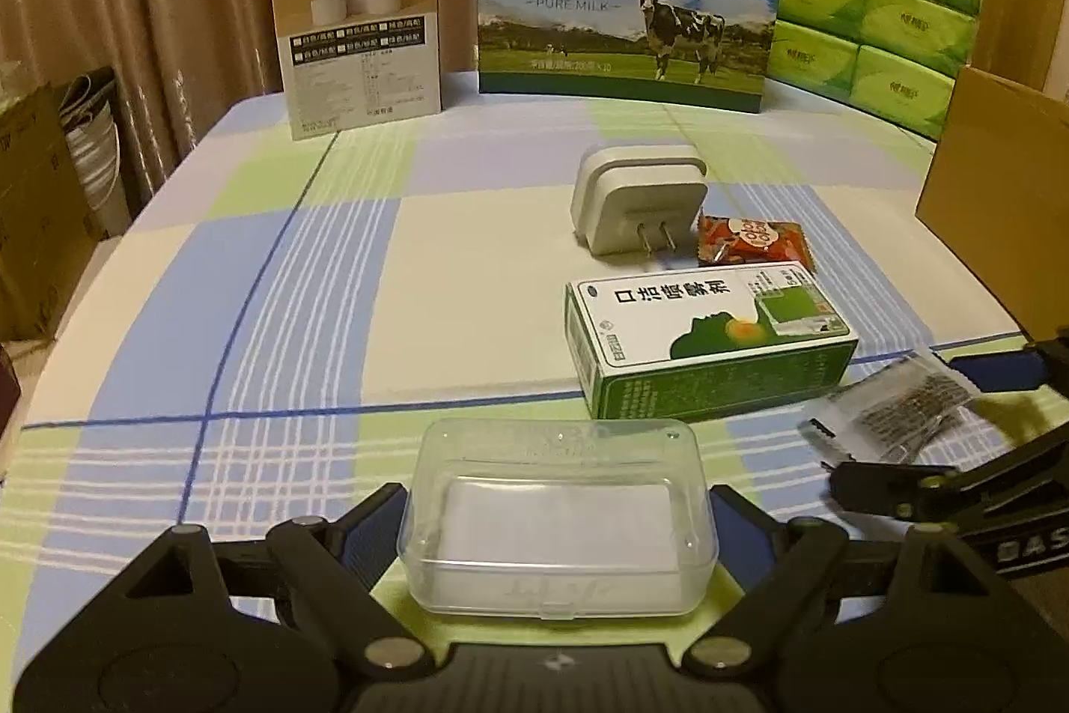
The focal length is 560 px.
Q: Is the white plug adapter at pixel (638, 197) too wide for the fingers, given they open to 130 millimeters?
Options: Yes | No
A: No
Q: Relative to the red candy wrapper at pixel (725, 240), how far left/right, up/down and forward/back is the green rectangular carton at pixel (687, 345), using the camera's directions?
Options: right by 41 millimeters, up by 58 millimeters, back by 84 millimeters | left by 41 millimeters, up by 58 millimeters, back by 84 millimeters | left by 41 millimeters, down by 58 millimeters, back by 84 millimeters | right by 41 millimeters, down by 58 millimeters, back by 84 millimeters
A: left by 41 millimeters, down by 58 millimeters, back by 84 millimeters
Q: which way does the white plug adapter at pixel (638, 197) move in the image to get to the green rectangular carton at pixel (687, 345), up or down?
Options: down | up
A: down
